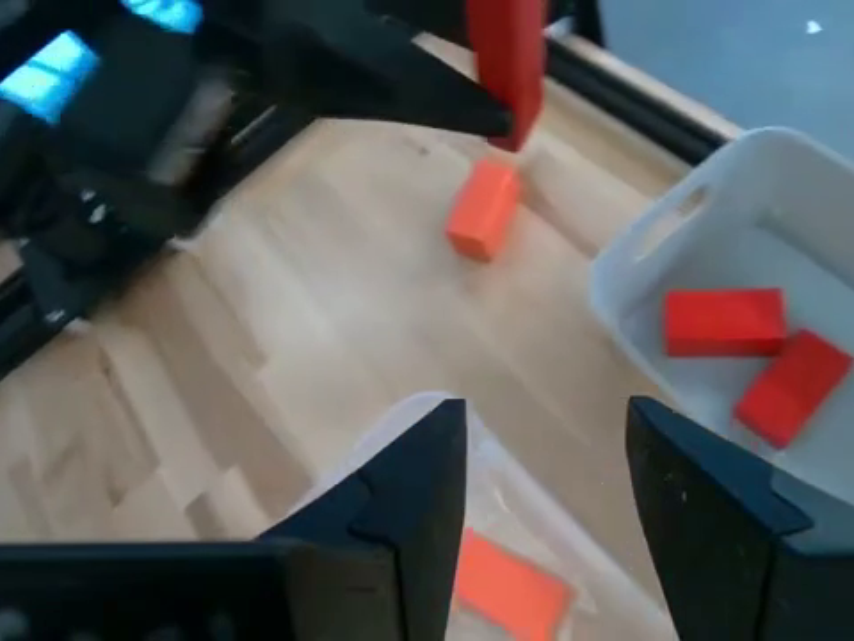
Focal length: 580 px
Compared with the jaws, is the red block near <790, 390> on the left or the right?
right
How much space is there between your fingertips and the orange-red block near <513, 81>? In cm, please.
roughly 9.5 cm
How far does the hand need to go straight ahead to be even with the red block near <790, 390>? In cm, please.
roughly 17.6 cm
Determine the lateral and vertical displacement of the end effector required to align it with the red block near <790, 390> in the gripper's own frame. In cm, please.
right: 14.4 cm / down: 8.5 cm
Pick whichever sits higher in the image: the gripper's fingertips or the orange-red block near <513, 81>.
the orange-red block near <513, 81>
